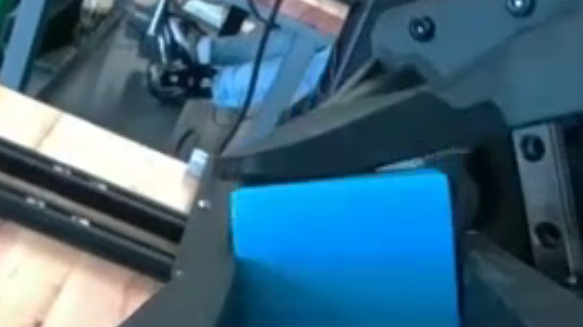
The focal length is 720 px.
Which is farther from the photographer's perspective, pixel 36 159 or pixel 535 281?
pixel 36 159

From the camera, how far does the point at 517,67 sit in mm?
136

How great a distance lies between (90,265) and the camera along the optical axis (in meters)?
0.551

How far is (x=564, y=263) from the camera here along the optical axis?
0.144 meters

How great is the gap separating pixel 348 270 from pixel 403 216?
1.1cm

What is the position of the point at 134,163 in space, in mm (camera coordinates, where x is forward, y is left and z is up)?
(695, 152, 0)

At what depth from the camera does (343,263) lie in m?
0.100

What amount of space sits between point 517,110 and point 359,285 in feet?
0.180

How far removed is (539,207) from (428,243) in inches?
2.30

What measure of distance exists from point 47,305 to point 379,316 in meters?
0.447

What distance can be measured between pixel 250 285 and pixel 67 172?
0.534 m

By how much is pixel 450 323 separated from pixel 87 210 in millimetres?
524

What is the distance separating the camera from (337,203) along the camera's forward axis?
0.332ft

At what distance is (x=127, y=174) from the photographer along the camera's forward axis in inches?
26.42

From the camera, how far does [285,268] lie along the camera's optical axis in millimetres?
100

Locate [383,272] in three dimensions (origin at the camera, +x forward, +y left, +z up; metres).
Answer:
(0.099, -0.013, -0.015)

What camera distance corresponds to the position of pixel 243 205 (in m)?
0.101

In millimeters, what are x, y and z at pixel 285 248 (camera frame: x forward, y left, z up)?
(100, 1, -12)

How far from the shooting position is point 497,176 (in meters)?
0.154
